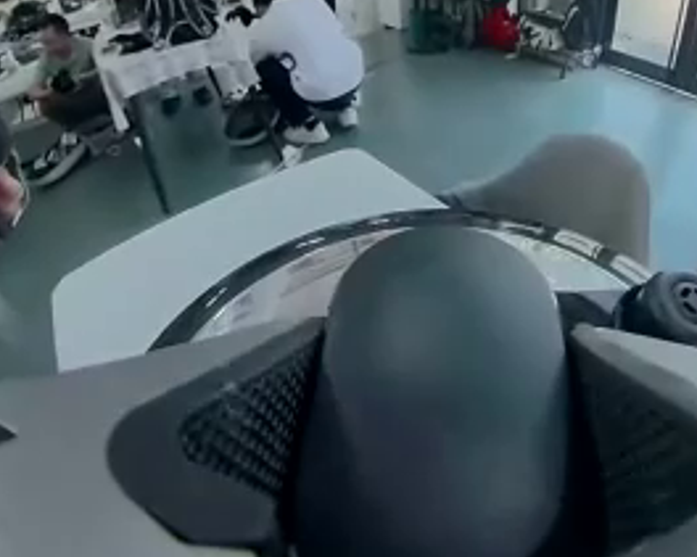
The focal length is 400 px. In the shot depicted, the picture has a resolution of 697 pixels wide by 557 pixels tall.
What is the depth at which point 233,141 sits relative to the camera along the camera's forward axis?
2735 millimetres

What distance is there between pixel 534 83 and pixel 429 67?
112.9 cm

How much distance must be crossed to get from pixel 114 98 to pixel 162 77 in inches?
10.44

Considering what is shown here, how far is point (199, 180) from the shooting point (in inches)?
100.42

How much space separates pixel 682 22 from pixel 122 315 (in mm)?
4091

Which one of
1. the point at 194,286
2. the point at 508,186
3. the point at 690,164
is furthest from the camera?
the point at 690,164

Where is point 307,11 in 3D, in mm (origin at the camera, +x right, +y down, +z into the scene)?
(-318, -1532, 2041)

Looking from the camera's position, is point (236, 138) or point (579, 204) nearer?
point (579, 204)

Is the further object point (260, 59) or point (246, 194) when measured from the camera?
point (260, 59)

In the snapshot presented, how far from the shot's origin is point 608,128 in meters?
2.390

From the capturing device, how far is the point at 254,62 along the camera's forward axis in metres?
2.262

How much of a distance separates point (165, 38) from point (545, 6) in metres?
3.373

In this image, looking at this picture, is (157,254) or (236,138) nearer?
(157,254)

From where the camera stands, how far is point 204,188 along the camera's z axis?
247.8 centimetres

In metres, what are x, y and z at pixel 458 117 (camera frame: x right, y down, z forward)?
(0.823, -1.211, 2.809)

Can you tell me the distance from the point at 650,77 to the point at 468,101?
1.925 metres

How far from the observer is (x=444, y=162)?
2.445m

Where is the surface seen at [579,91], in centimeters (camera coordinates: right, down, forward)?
(199.5, -154.3, 279.9)

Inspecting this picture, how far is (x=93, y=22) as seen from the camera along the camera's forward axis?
3.945m

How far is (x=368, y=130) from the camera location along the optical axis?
2.857 meters

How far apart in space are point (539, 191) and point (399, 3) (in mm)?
4685

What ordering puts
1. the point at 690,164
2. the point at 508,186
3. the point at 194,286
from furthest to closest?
the point at 690,164 > the point at 508,186 > the point at 194,286

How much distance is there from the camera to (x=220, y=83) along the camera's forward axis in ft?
11.053
